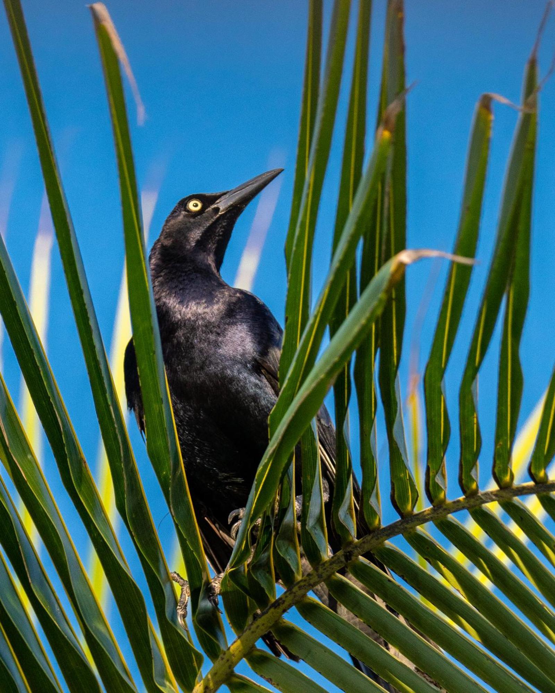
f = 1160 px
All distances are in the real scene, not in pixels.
The distance of the point at (216, 366) from the point at (475, 564) is about 25 centimeters.
The distance of the black bird at (220, 368) from the point at (504, 485) is about 25 centimeters.
The black bird has a depth from the camera of 60 centimeters.
Relative to the camera, the point at (216, 366) sits at a depth of 60 centimeters.
In camera coordinates, the point at (504, 485) has a depth of 38 centimeters.
In camera coordinates, the point at (475, 564) has a depth of 38 centimeters.
Seen from the camera, the point at (342, 579) lies at a depth of 38 centimeters.
